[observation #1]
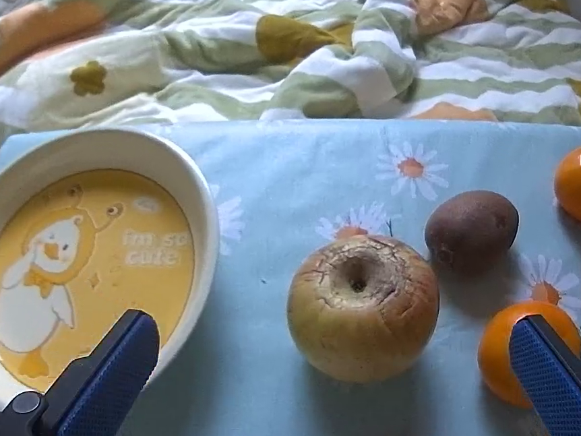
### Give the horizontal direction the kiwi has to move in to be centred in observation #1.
left

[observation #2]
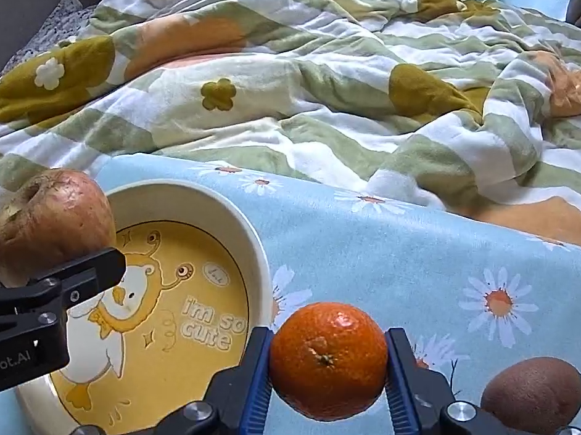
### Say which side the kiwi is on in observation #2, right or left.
right

